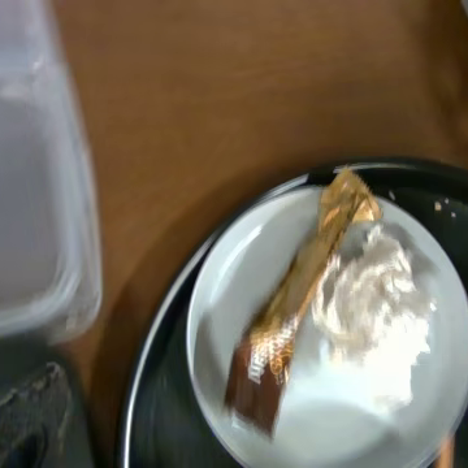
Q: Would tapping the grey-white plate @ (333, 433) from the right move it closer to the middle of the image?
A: yes
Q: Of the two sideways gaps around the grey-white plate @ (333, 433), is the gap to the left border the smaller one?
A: no
